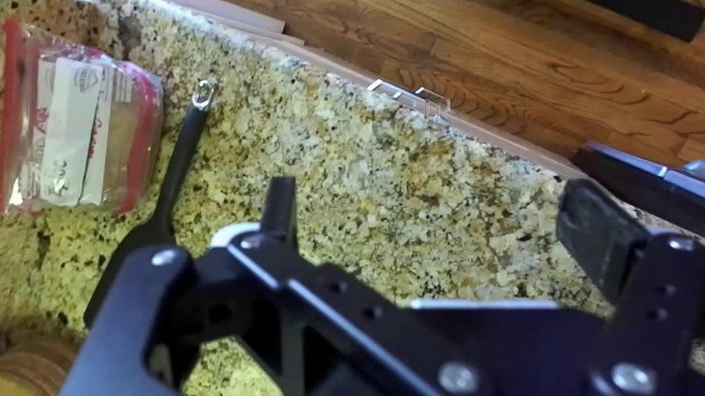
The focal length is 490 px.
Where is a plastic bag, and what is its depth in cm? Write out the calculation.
Position in the image: (82, 114)
Endpoints: (75, 205), (85, 46)
Span in pixels = sqrt((85 - 75)**2 + (205 - 46)**2) = 159 px
True span ~ 17.2 cm
Distance = focal length * true span / span in pixels = 490 * 17.2 / 159 = 53.0 cm
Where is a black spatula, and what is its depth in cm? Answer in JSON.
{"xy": [150, 233], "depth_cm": 58.6}
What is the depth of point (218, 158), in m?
0.56
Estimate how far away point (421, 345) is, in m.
0.07
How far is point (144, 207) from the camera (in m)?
0.59
